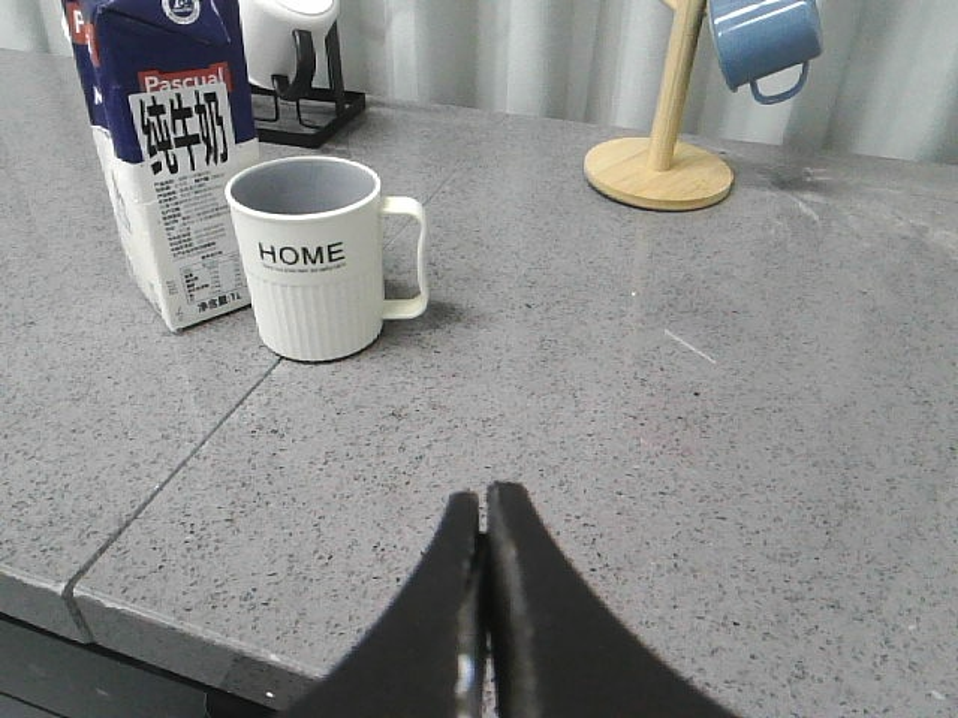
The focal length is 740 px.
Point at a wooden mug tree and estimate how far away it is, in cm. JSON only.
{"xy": [650, 172], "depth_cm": 63.2}
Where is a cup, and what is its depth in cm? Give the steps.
Location: (324, 322)
Opposite edges: (313, 156), (359, 348)
Size in the image = sqrt((359 - 313)^2 + (348 - 156)^2) = 197 px
True size: about 11.6 cm
Depth = focal length * true size / size in the image = 740 * 11.6 / 197 = 43.6 cm
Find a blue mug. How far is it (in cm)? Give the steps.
Location: (764, 36)
Opposite edges: (717, 52), (821, 52)
Size in the image = 821 - 717 = 104 px
True size: about 7.3 cm
Depth = focal length * true size / size in the image = 740 * 7.3 / 104 = 51.9 cm
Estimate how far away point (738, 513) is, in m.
0.35
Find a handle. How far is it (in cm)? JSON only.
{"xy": [394, 205], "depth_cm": 41.4}
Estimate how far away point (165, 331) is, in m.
0.46
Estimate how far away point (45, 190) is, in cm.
60.9
